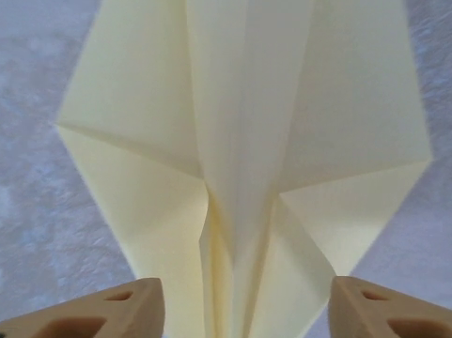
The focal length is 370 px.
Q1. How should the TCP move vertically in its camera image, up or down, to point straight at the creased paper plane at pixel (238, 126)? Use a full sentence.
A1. In the camera picture, the vertical way to aim at the creased paper plane at pixel (238, 126) is up.

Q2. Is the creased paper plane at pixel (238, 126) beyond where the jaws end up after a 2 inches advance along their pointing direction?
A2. Yes

